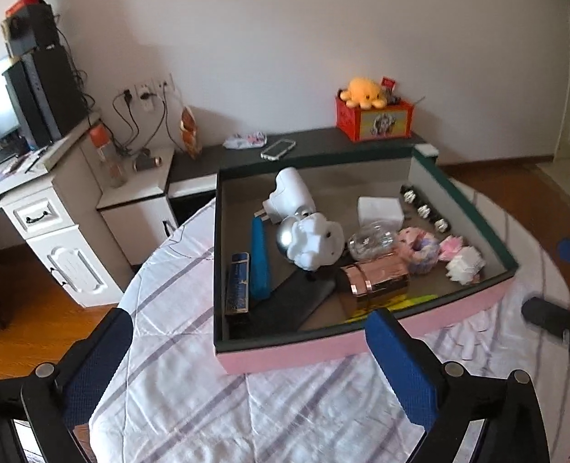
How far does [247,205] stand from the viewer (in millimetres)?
365

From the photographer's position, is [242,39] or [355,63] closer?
[242,39]

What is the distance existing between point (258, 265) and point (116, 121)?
1193mm

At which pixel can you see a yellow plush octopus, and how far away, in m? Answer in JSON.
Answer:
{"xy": [365, 93], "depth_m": 1.061}

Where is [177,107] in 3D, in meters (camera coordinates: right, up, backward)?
(-0.465, 0.559, -1.103)

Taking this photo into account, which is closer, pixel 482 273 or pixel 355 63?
pixel 482 273

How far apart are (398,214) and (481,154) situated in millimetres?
2007

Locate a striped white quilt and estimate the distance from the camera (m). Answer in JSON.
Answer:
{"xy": [253, 421], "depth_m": 0.179}

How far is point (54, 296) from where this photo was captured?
3.601 ft

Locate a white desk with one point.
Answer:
(2, 198)

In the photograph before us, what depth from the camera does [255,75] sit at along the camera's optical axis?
1.098m

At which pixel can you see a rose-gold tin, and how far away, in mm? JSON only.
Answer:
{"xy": [374, 278], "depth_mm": 221}

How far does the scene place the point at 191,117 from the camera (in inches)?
43.33

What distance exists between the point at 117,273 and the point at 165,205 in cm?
37.8

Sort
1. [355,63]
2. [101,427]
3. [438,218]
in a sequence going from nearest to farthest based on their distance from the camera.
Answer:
[101,427]
[438,218]
[355,63]

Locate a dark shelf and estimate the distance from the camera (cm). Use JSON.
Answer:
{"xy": [322, 143], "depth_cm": 119.6}

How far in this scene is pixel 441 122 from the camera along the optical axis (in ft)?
4.739

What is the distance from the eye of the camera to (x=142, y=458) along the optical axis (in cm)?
14.5

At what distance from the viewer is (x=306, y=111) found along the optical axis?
1263 mm

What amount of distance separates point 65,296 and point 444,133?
238.4 centimetres

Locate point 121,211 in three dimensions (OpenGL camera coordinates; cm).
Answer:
(-62.7, 7.6, -95.4)

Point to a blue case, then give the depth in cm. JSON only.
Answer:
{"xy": [260, 261], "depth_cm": 26.7}

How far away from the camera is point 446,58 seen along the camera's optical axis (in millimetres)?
1165
